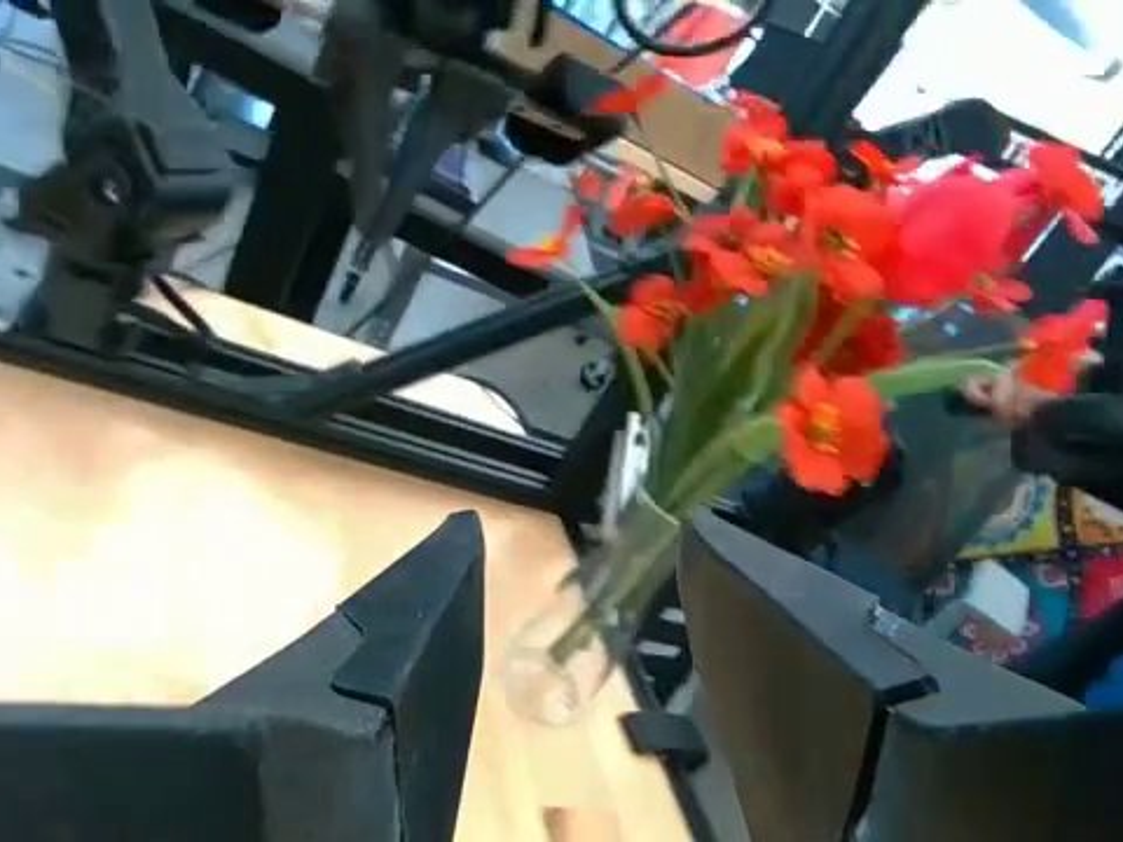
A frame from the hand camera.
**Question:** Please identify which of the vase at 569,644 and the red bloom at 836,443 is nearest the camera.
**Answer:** red bloom

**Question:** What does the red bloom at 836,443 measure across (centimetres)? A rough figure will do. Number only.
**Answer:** 3

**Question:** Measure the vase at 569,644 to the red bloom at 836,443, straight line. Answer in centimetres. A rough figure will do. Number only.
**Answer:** 24

